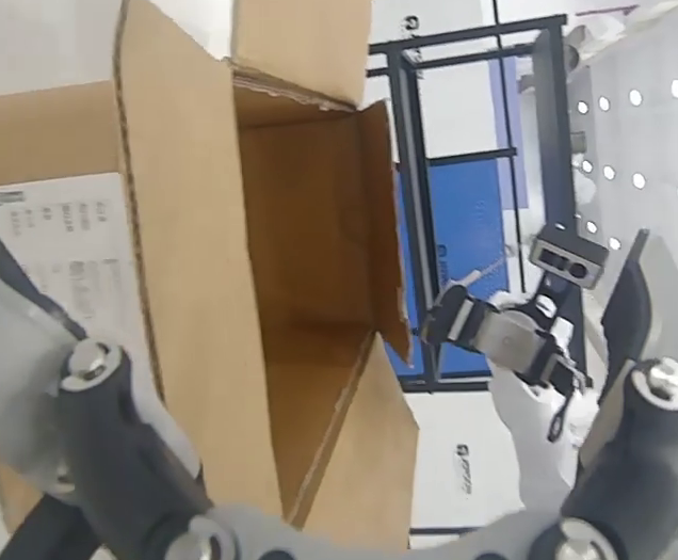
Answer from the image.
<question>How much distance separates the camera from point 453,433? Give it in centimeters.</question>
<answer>351.5</answer>
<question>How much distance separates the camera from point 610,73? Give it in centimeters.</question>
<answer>548.2</answer>
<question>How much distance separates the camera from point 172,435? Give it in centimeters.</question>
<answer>8.9</answer>
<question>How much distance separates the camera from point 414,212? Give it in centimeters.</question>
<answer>111.4</answer>
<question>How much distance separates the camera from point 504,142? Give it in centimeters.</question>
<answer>303.3</answer>
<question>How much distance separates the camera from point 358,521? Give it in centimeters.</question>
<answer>34.6</answer>
